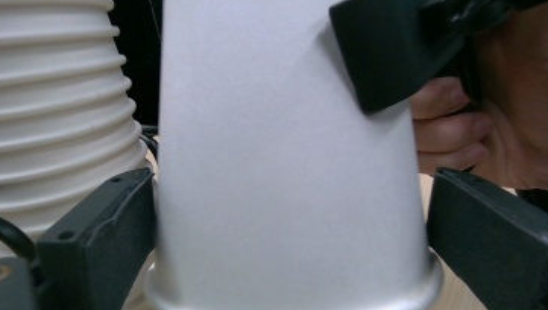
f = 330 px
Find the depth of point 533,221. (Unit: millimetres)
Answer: 65 millimetres.
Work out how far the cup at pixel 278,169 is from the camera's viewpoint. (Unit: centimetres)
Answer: 6.4 centimetres.
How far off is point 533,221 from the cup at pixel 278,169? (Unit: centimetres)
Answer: 5.0 centimetres.
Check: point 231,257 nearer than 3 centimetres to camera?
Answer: No.
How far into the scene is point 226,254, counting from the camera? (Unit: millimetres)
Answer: 68 millimetres.
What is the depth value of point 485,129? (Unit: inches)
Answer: 6.5 inches.
